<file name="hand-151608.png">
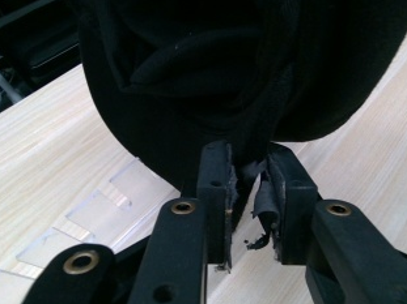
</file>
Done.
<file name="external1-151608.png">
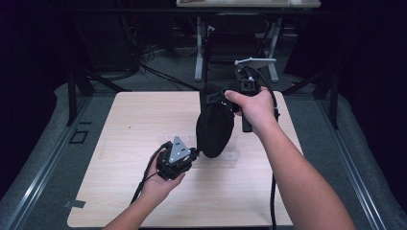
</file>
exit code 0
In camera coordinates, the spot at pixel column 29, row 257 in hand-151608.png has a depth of 203 mm.
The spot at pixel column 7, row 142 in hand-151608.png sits 388 mm from the camera.
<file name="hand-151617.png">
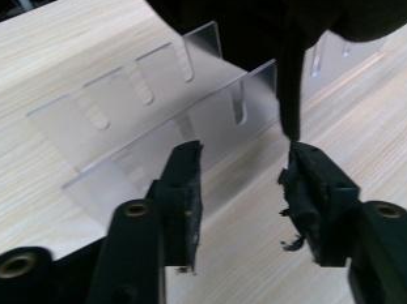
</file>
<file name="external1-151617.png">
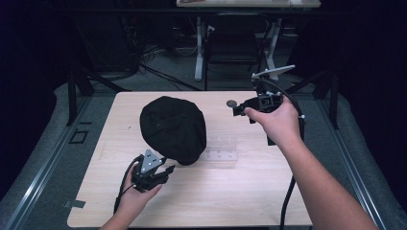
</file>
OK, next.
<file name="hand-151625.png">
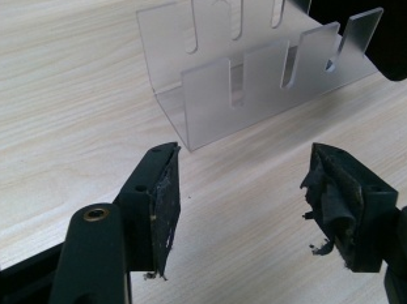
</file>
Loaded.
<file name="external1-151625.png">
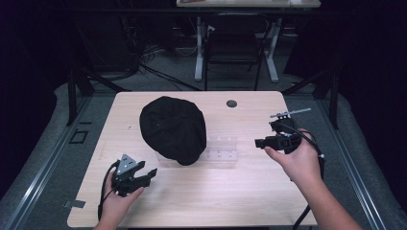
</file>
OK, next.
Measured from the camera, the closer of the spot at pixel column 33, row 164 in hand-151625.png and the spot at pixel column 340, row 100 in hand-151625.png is the spot at pixel column 33, row 164 in hand-151625.png.
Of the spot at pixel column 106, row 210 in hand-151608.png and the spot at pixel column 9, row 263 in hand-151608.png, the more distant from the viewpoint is the spot at pixel column 9, row 263 in hand-151608.png.
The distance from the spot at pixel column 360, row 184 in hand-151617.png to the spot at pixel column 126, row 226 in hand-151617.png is 185 mm.
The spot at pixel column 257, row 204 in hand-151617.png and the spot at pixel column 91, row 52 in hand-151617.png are 264 mm apart.
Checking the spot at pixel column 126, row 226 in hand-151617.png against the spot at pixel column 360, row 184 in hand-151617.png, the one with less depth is the spot at pixel column 126, row 226 in hand-151617.png.
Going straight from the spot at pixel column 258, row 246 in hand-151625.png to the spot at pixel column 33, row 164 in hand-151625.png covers 158 mm.
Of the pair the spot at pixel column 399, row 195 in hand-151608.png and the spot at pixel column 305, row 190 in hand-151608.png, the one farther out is the spot at pixel column 399, row 195 in hand-151608.png.
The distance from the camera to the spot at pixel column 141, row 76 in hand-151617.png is 206 mm.
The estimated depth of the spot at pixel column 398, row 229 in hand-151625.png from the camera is 67 mm.
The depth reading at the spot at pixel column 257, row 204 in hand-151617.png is 202 mm.
